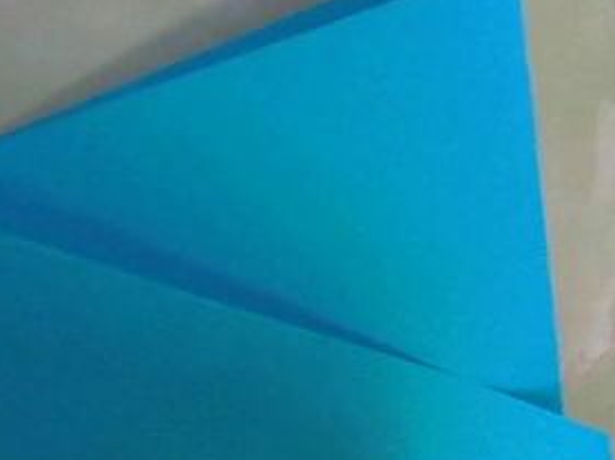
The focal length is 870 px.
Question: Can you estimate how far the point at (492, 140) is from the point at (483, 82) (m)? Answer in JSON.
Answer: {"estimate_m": 0.006}

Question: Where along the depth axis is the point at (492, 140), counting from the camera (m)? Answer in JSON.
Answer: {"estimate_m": 0.092}

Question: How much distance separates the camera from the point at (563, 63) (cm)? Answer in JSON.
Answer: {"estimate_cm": 10.5}

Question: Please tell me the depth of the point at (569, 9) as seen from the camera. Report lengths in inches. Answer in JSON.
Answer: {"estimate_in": 4.1}

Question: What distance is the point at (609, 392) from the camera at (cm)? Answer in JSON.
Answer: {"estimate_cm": 12.9}

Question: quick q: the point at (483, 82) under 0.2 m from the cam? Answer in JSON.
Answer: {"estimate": true}

